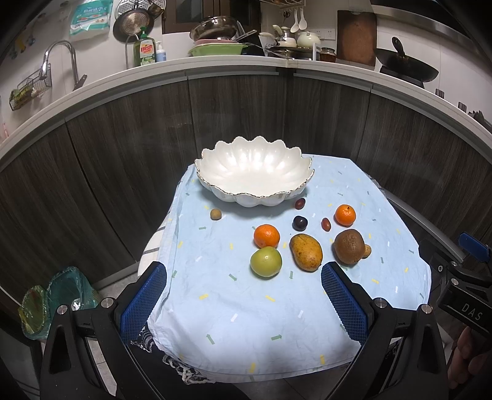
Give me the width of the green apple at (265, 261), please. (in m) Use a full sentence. For the green apple at (265, 261), the width is 0.047 meters.
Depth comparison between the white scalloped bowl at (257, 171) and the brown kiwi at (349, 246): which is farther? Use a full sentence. Seen from the camera, of the white scalloped bowl at (257, 171) and the brown kiwi at (349, 246) the further one is the white scalloped bowl.
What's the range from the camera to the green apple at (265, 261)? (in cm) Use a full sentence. In camera coordinates, the green apple at (265, 261) has a depth of 26.3 centimeters.
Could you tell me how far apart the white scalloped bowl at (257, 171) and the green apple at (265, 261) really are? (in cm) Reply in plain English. Straight-line distance, the white scalloped bowl at (257, 171) to the green apple at (265, 261): 31.5 centimeters.
